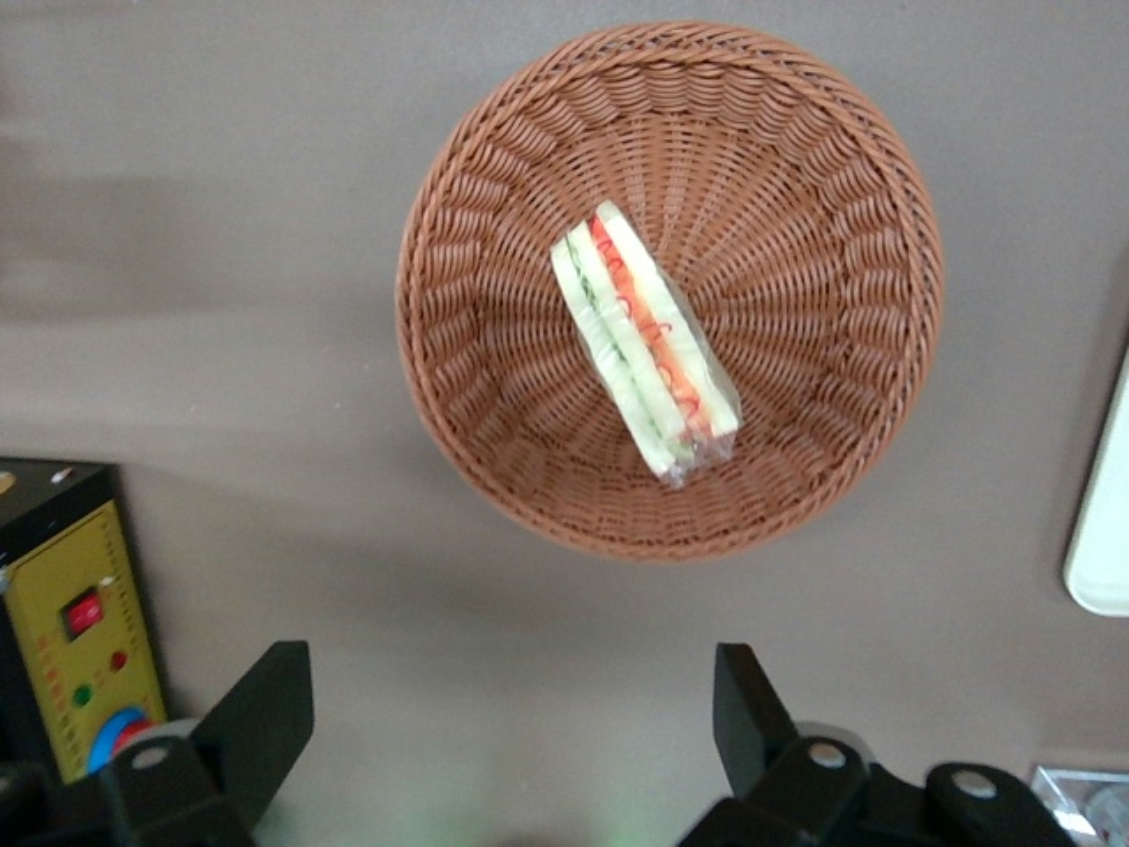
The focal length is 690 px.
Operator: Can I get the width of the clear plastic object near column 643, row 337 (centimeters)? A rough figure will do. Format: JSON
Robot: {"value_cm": 5}
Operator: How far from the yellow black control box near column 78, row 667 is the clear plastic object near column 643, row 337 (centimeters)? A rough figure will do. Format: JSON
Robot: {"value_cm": 44}
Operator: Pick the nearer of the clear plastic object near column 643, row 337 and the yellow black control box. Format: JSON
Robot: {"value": "clear plastic object"}
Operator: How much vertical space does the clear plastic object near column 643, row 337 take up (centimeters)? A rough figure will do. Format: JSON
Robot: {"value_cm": 13}
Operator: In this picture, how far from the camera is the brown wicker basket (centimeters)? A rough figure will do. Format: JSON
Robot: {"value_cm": 39}
